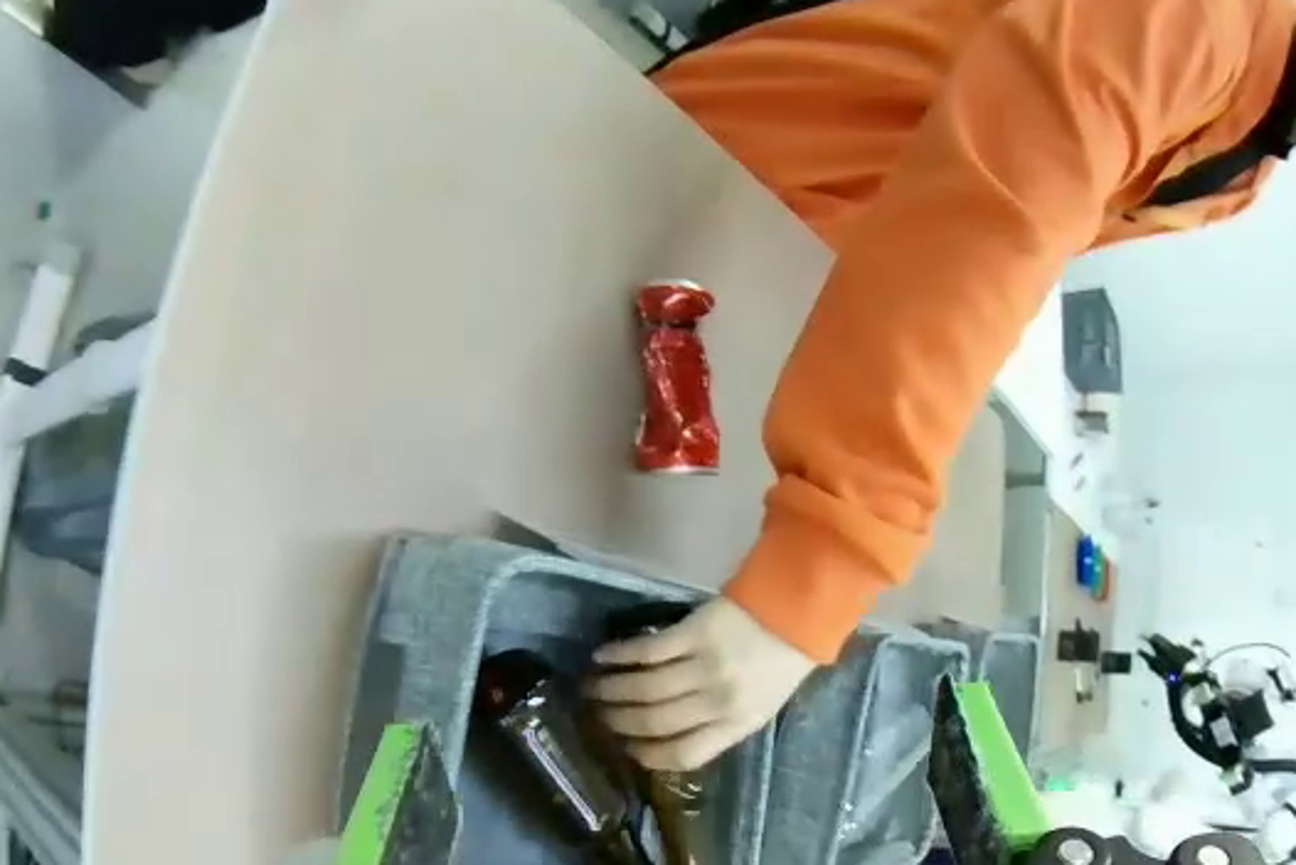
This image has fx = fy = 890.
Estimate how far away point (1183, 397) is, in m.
3.357
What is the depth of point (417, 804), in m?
0.124
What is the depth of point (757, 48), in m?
0.729
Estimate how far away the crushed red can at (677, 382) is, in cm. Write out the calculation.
True span ≈ 12.1 cm
Edge pixels: (677, 282), (677, 471)
Span in pixels = 471 - 282 = 189 px
Depth = focal length × true span / span in pixels = 890 × 12.1 / 189 = 57.0 cm
